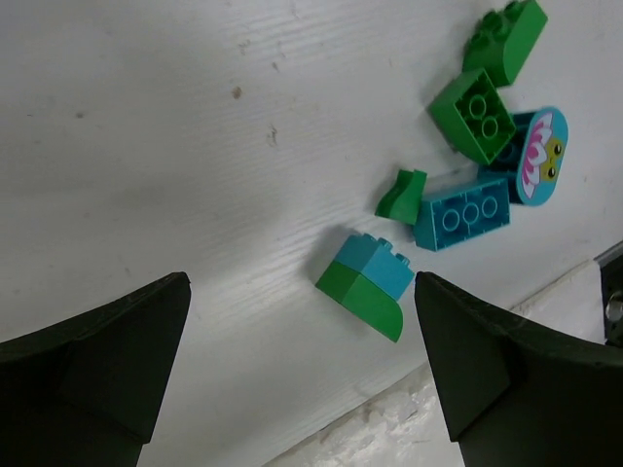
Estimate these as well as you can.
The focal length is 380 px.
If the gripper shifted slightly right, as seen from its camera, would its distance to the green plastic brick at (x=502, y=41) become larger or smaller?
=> smaller
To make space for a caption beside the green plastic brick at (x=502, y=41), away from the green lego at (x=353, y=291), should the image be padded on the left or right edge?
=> right
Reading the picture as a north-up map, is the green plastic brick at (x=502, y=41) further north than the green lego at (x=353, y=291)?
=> yes
